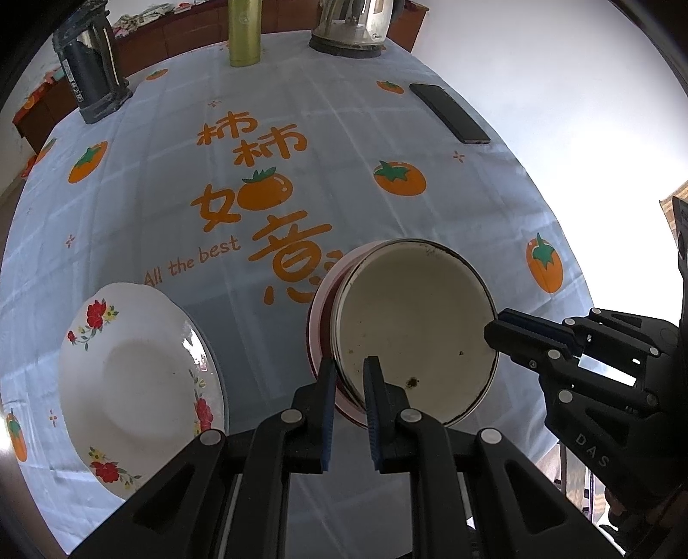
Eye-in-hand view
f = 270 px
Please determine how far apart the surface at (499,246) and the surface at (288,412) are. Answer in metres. roughly 0.295 m
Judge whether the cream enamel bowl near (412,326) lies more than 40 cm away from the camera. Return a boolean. False
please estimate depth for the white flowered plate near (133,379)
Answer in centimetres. The white flowered plate near (133,379) sits about 16.1 cm away.
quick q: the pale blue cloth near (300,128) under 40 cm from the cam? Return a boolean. True
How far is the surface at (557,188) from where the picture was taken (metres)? About 1.036 m from the camera.
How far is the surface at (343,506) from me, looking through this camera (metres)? Estimated at 0.172 m.
